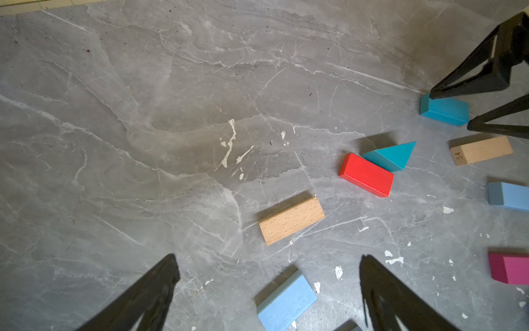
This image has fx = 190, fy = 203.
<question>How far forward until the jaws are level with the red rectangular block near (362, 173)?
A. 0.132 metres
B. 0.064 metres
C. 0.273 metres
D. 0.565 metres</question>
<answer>A.</answer>
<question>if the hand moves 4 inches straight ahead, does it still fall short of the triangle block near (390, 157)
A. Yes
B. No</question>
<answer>A.</answer>
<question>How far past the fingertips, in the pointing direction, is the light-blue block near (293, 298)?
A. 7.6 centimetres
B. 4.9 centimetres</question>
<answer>B.</answer>
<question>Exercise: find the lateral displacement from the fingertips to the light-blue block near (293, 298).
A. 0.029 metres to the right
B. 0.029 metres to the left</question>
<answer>A.</answer>
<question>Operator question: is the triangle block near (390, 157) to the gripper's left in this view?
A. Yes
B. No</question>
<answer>B.</answer>
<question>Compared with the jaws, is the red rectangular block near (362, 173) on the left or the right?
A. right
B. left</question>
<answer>A.</answer>
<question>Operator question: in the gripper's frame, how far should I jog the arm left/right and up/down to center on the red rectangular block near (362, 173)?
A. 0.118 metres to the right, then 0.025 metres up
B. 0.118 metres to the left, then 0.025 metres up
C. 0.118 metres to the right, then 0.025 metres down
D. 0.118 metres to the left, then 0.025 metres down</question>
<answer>C.</answer>
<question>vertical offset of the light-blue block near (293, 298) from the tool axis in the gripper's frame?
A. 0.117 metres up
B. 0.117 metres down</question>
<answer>B.</answer>
